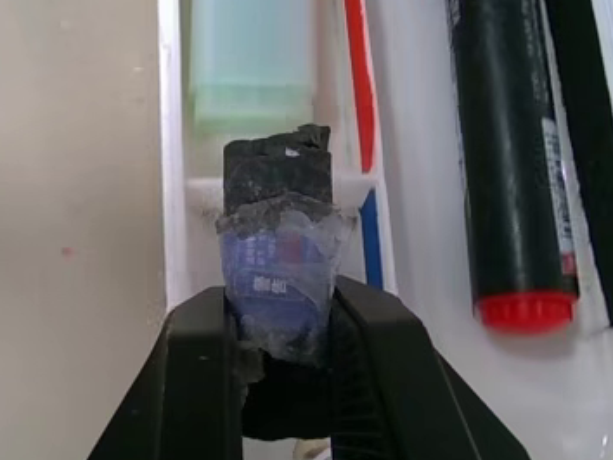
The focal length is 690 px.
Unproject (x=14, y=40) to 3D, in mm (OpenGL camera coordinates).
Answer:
(-67, 44, -150)

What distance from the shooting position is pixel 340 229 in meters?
0.095

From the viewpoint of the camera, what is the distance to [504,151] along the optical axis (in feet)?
0.451

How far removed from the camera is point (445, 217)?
146 millimetres

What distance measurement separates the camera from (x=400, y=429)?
0.219 ft

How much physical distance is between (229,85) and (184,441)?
0.082 meters

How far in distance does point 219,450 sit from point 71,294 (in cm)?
8.4

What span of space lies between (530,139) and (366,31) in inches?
1.56

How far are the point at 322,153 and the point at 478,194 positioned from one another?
0.049m

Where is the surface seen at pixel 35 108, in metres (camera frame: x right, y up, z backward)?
(-0.060, 0.027, -0.146)

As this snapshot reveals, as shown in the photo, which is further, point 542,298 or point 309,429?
point 542,298

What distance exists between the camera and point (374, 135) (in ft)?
0.455

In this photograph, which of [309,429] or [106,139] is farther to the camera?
[106,139]

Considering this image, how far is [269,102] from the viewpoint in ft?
0.434

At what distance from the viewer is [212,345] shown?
75mm

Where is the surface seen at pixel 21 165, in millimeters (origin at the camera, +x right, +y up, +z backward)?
(-62, 14, -142)

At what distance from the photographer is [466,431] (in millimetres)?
68

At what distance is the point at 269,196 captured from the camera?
0.096 metres

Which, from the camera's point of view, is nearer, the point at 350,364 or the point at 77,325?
the point at 350,364

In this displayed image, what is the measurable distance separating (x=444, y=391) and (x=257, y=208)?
0.037m
